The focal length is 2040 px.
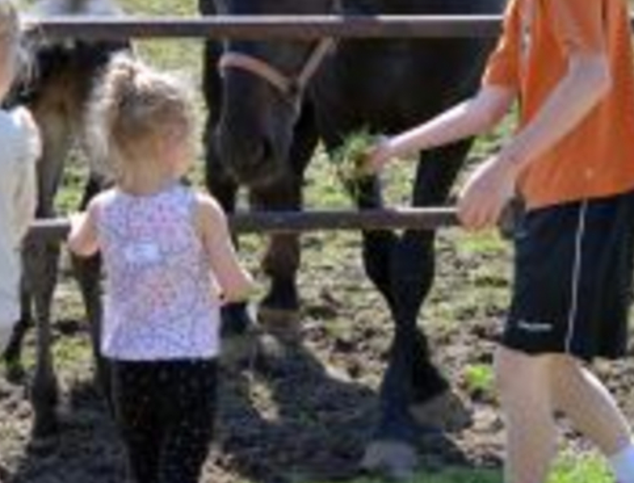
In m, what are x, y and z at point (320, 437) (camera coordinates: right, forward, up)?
(0.01, 5.62, -0.54)

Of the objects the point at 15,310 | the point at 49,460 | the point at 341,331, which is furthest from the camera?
the point at 341,331

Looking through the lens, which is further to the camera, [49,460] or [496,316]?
[496,316]

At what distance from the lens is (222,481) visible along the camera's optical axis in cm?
522

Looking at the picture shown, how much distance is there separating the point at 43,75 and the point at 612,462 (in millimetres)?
2098

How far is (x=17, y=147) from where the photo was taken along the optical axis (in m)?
3.72

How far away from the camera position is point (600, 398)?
4.36 meters

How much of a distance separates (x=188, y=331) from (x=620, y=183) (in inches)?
37.1

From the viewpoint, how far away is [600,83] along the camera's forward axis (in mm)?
3895

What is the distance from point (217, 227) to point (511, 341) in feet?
2.32

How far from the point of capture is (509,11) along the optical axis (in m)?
4.29

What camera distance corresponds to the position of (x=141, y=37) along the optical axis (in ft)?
16.4

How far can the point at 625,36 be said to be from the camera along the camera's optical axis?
4122 mm

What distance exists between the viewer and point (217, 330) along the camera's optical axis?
12.8 ft

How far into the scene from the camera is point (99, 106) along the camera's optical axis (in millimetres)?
3849

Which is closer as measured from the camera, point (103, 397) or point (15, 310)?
point (15, 310)

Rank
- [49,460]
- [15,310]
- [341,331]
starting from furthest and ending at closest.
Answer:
1. [341,331]
2. [49,460]
3. [15,310]

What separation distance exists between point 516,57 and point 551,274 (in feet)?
1.56

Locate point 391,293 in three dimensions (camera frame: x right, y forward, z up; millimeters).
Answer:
(212, 5800, -147)

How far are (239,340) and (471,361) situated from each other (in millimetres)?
728

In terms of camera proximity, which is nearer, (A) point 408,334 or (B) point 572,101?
(B) point 572,101

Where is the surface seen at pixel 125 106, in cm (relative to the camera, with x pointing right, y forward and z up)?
(-36, 379, 25)

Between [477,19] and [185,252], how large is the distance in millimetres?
1704
